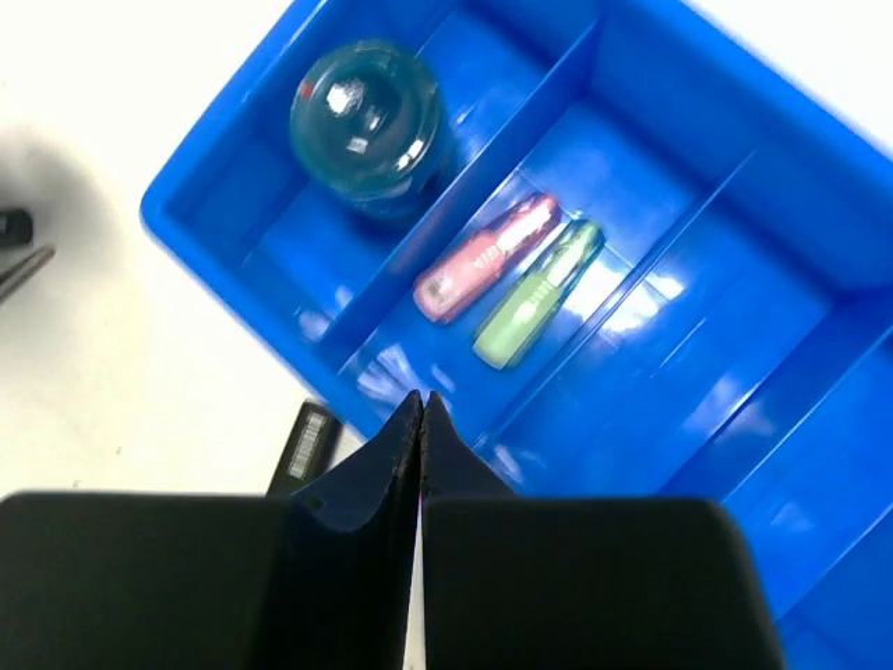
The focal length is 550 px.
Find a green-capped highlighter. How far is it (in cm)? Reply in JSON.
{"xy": [522, 314], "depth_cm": 26.4}
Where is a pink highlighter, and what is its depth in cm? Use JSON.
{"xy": [472, 268], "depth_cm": 26.7}
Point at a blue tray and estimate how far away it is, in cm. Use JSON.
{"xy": [715, 362], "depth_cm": 26.5}
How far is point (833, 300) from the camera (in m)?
0.257
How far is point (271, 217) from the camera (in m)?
0.292
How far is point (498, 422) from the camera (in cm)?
27.6
